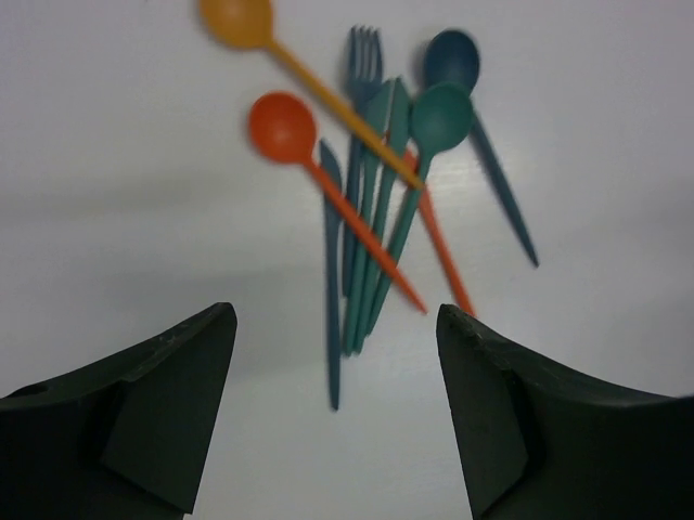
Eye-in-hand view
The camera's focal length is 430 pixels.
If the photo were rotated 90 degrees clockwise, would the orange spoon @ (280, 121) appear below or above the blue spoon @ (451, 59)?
above

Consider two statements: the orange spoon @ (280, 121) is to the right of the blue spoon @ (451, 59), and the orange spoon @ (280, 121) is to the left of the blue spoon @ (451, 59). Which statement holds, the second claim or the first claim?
the second claim

